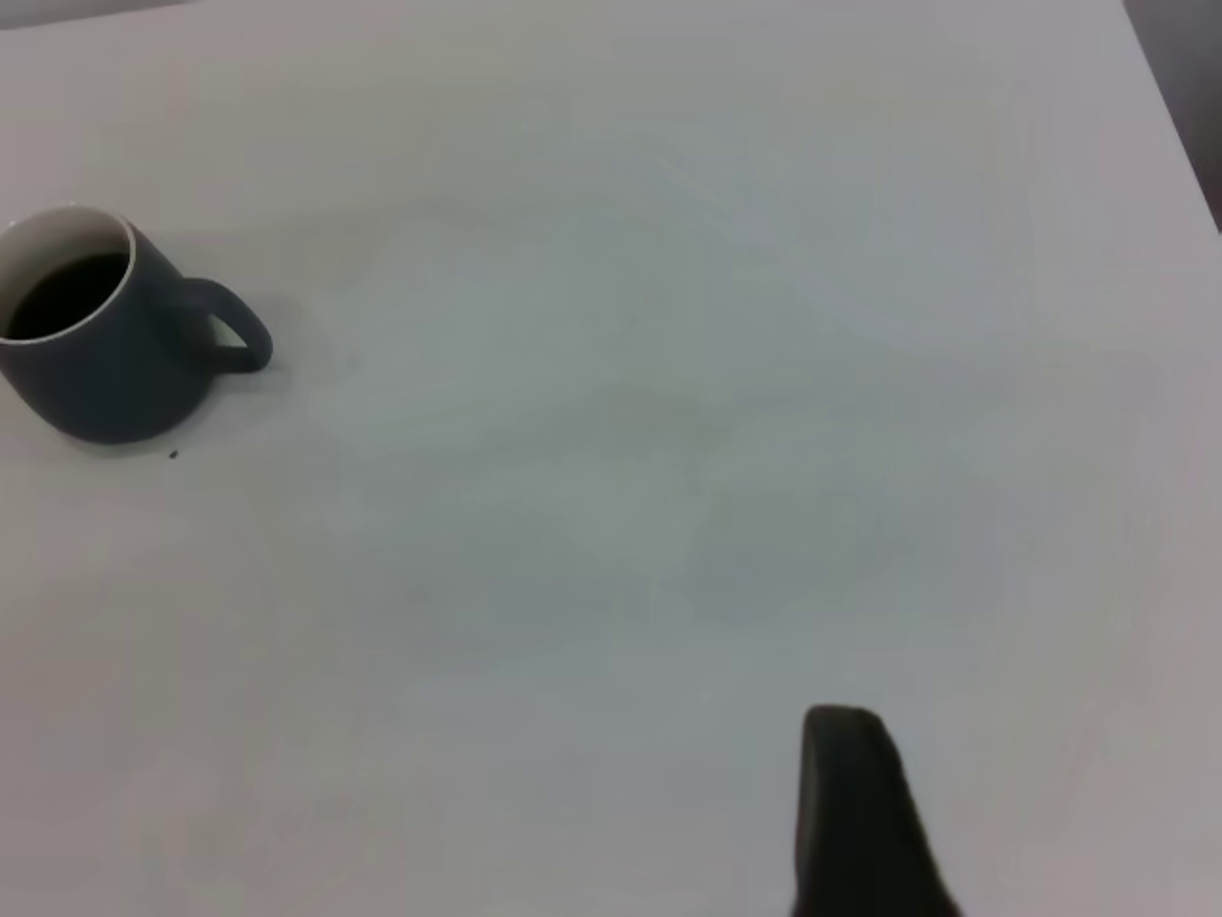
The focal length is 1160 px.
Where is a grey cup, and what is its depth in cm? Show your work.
Pixel: (98, 344)
Opposite edges: (50, 422), (163, 256)
Size in pixels = sqrt((163 - 50)^2 + (422 - 256)^2) = 201 px
True size: about 9.4 cm
Distance from the camera = focal length * true size / size in pixels = 1160 * 9.4 / 201 = 54.2 cm
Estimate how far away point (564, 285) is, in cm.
59.8
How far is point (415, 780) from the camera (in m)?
0.478
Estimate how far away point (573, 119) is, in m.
0.655
